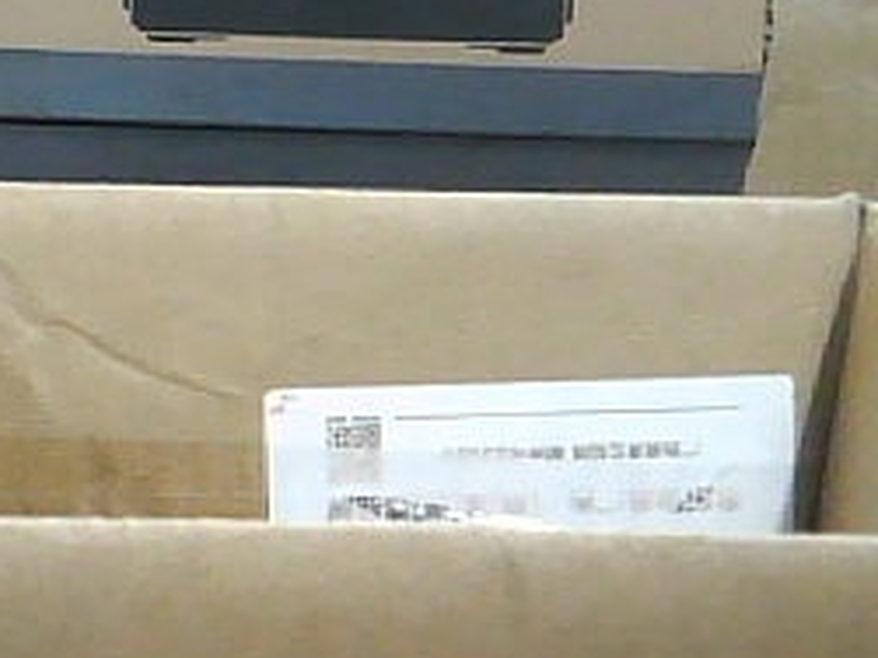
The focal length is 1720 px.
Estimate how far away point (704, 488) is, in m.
0.35
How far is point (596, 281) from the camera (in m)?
0.35
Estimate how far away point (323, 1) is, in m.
0.96
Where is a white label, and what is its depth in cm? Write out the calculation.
Position in the image: (547, 453)
Opposite edges: (267, 455), (792, 455)
Apparent size = 792 - 267 = 525 px
Physical size ≈ 10.7 cm
Depth = focal length * physical size / apparent size = 1720 * 10.7 / 525 = 35.1 cm
